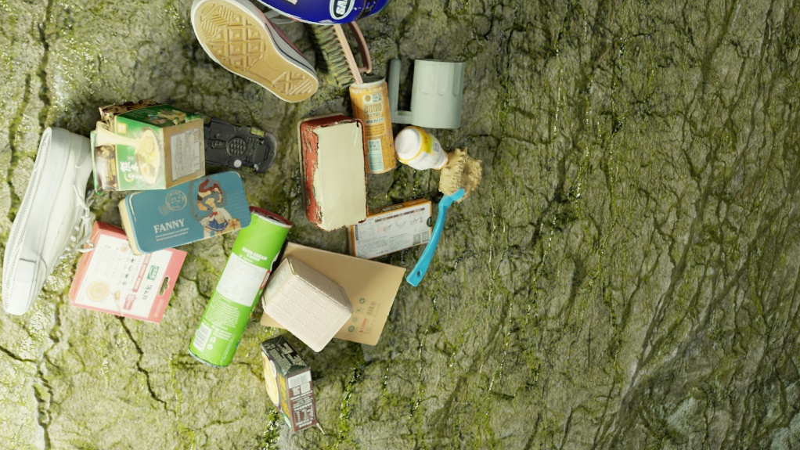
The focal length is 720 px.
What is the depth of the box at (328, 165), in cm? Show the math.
Edge pixels: (329, 114), (337, 229)
Physical size parallel to the image plane ≈ 17.5 cm
Apparent size = √((337 - 329)² + (229 - 114)²) = 115 px
Distance from the camera = focal length · physical size / apparent size = 720 · 17.5 / 115 = 109.6 cm
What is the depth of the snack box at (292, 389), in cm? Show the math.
Edge pixels: (280, 336), (297, 431)
Physical size parallel to the image plane ≈ 15.3 cm
Apparent size = √((297 - 280)² + (431 - 336)²) = 97 px
Distance from the camera = focal length · physical size / apparent size = 720 · 15.3 / 97 = 113.6 cm
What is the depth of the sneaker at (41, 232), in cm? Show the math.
Edge pixels: (76, 133), (15, 314)
Physical size parallel to the image plane ≈ 24.6 cm
Apparent size = √((76 - 15)² + (314 - 133)²) = 191 px
Distance from the camera = focal length · physical size / apparent size = 720 · 24.6 / 191 = 92.7 cm
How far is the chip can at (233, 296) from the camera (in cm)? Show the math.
Edge pixels: (272, 213), (205, 363)
Physical size parallel to the image plane ≈ 24.6 cm
Apparent size = √((272 - 205)² + (363 - 213)²) = 164 px
Distance from the camera = focal length · physical size / apparent size = 720 · 24.6 / 164 = 108.0 cm
